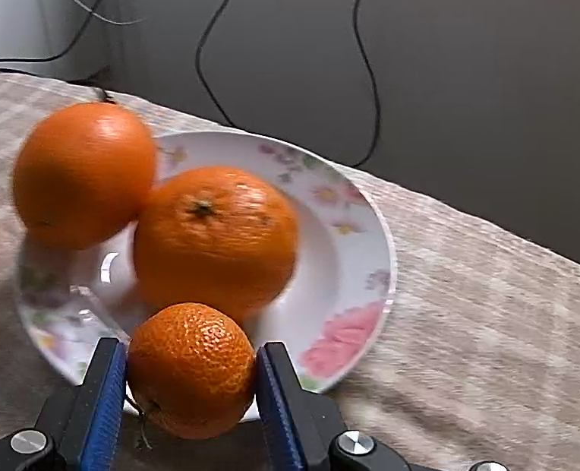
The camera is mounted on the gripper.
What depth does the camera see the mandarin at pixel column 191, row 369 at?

Approximately 111 millimeters.

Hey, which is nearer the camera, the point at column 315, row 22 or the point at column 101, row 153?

The point at column 101, row 153.

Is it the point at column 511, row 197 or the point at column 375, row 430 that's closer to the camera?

The point at column 375, row 430, by the look of it.

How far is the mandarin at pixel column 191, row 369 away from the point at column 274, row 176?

I'd say 174 millimeters.

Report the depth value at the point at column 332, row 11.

Close to 508 millimeters.

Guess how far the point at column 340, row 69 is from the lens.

The point at column 340, row 69 sits about 557 millimeters away.

